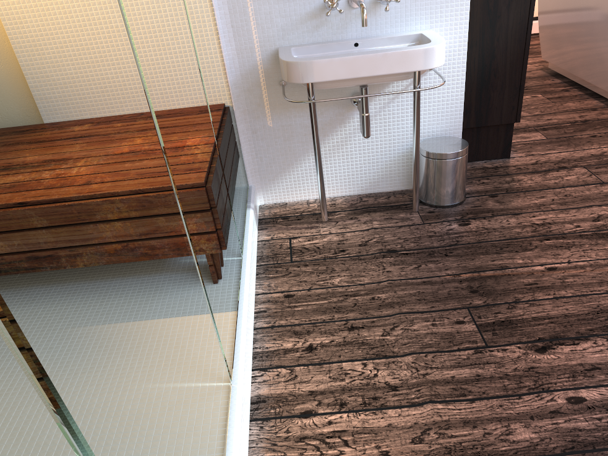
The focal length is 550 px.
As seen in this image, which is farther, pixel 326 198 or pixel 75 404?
pixel 326 198

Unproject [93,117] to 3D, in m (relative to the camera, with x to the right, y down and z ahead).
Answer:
(-0.29, -0.15, 0.75)

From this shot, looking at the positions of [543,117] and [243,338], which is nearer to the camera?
[243,338]

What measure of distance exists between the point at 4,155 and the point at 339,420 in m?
1.27

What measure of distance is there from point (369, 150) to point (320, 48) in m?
0.56

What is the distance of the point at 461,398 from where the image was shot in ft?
5.15

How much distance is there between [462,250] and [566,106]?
197cm

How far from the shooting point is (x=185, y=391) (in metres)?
1.03

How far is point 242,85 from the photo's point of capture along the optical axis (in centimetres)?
246

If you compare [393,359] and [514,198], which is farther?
[514,198]

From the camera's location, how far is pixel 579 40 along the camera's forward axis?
3.75m

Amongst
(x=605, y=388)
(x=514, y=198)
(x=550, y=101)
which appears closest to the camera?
(x=605, y=388)

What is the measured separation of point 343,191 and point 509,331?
1.21m

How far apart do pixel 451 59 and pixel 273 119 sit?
2.73 ft

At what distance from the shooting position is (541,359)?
1668 millimetres

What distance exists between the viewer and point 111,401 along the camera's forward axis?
677mm

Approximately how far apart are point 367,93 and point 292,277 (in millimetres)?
794

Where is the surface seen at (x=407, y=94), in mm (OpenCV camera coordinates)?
(473, -604, 2521)

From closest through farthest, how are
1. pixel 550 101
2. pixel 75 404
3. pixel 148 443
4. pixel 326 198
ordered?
1. pixel 75 404
2. pixel 148 443
3. pixel 326 198
4. pixel 550 101

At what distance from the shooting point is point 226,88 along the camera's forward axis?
2.32 m

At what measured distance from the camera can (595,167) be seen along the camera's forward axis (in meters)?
2.78

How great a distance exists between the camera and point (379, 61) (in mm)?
2098

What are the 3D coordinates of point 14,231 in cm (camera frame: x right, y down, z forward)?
(-27, 0, 51)
